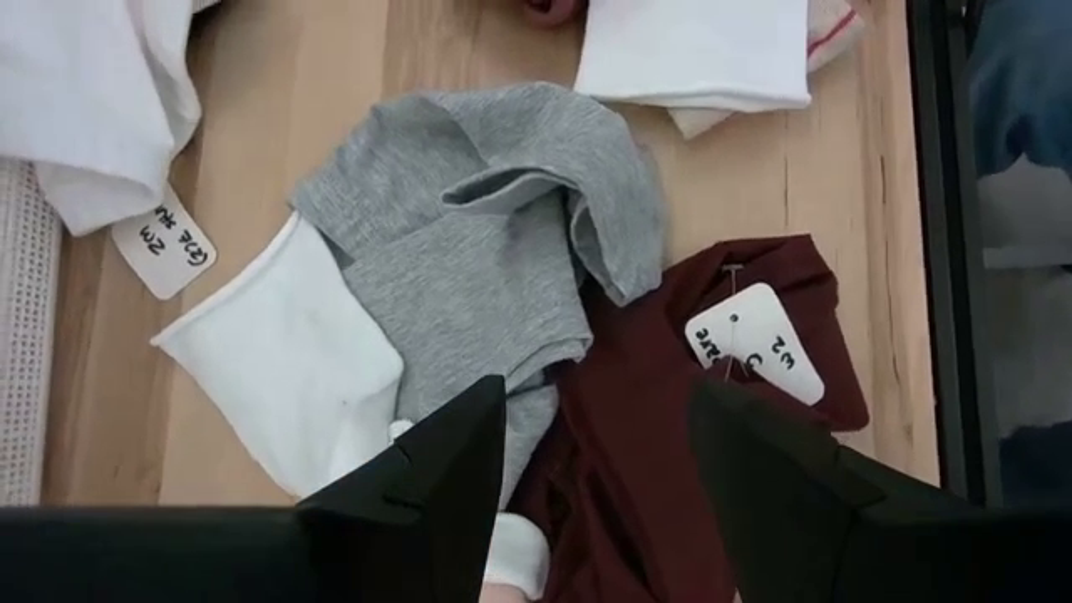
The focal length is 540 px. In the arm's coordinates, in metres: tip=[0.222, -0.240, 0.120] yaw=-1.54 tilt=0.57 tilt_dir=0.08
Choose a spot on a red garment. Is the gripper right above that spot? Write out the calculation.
Red garment: pixel (612, 496)
Spot straight below the gripper: (579, 412)
Gap right in the image ≈ 0.009 m
Gap up in the image ≈ -0.027 m
Image right, in the arm's axes = (cos(yaw), sin(yaw)) = (cos(-1.54), sin(-1.54)) = (0.031, -1.000)
Image up, in the arm's axes = (-sin(yaw), cos(yaw)) = (1.000, 0.031)
Move = gap right · image right + gap up · image up = 0.009 · (0.031, -1.000) + (-0.027) · (1.000, 0.031) = (-0.027, -0.010) m
Goal = tip + move = (0.222, -0.240) + (-0.027, -0.010) = (0.195, -0.250) m
Distance to move = √((-0.027)² + (-0.010)²) = 0.029 m
Lined up (within 0.02 m)? 0.029 ≥ 0.02, so no
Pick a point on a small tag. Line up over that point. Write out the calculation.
Small tag: pixel (164, 248)
Spot straight below the gripper: (579, 412)
Gap right in the image ≈ -0.189 m
Gap up in the image ≈ 0.076 m
Image right, in the arm's axes = (cos(yaw), sin(yaw)) = (cos(-1.54), sin(-1.54)) = (0.031, -1.000)
Image up, in the arm's axes = (-sin(yaw), cos(yaw)) = (1.000, 0.031)
Move = gap right · image right + gap up · image up = -0.189 · (0.031, -1.000) + 0.076 · (1.000, 0.031) = (0.070, 0.191) m
Goal = tip + move = (0.222, -0.240) + (0.070, 0.191) = (0.292, -0.049) m
Distance to move = √(0.070² + 0.191²) = 0.203 m
Lined up before moving (within 0.02 m)? 0.203 ≥ 0.02, so no
